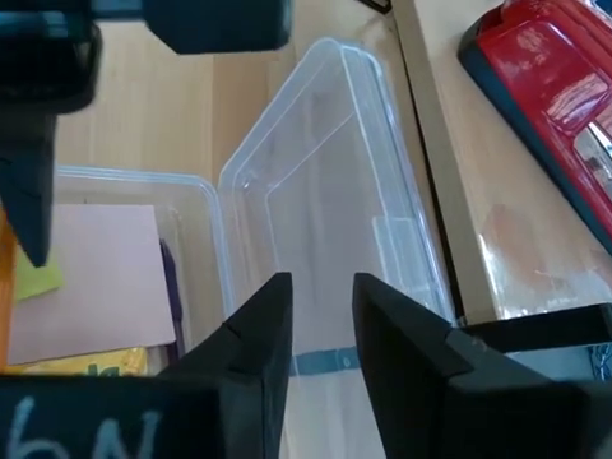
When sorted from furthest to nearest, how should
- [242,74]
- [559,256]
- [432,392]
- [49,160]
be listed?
[242,74]
[559,256]
[49,160]
[432,392]

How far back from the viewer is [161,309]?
22.0cm

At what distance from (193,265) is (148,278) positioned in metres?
0.029

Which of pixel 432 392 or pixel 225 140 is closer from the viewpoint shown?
pixel 432 392

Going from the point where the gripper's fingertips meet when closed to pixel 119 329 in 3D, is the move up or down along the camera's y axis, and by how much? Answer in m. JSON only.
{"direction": "down", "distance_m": 0.032}

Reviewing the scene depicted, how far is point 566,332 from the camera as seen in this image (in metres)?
0.131

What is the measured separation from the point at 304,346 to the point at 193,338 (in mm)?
82

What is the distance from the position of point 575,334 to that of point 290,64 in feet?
0.997

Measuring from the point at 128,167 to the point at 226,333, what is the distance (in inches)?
7.64

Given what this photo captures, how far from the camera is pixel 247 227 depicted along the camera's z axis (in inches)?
10.85

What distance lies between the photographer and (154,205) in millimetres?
237

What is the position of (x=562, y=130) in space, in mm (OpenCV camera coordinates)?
(125, -48, 208)

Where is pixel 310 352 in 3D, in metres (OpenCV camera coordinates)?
(0.002, 0.083, 0.278)

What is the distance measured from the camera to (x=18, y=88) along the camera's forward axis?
3.87 inches

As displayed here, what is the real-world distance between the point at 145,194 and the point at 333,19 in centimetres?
29.7

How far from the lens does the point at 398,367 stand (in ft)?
0.239

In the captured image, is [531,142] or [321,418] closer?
[531,142]

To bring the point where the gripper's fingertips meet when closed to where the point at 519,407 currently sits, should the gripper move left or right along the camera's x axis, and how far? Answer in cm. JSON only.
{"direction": "right", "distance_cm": 1.7}

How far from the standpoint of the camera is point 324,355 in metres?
0.283

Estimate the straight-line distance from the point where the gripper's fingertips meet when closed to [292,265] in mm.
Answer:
179

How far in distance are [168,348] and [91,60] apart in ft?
0.519

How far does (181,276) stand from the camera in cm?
23.5

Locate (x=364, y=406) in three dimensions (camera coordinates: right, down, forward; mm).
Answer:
(40, 123, 290)

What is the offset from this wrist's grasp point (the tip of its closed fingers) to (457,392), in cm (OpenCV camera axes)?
(1.6, 0.3, -5.5)

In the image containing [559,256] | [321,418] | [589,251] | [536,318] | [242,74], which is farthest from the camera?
[242,74]

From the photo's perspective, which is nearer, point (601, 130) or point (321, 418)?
point (601, 130)

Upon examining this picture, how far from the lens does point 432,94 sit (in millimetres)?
187
